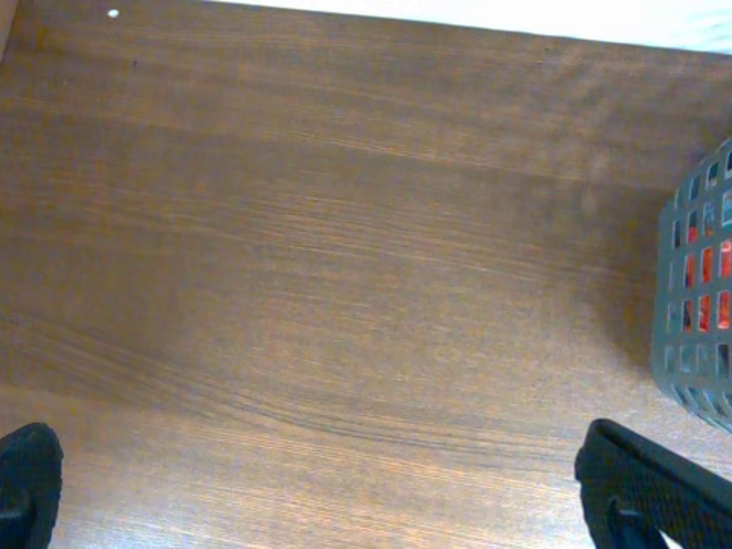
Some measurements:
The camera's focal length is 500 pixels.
Operator: what is distance of the surface at (391, 394) to the camera
Give it in centimetres.
Robot: 44.9 cm
Operator: Compute the depth of the surface at (22, 90) in camera coordinates. Give it in centimetres.
Robot: 50.1 cm
Operator: Along the viewing direction, how far away is the surface at (151, 374)? Give it in centimetres.
Robot: 45.2 cm
Operator: I'm wondering how far the surface at (563, 217) is from the surface at (639, 302). Give it in centimetres.
Robot: 10.2 cm
Operator: Find the depth of the surface at (525, 101). Give it in centimetres.
Robot: 49.5 cm
Operator: What's the z-distance of the surface at (183, 360) from the camera? Give it in centimetres.
Robot: 45.4 cm
Operator: What depth does the camera see the surface at (639, 302) at? Give it in centimetres.
Robot: 46.2 cm
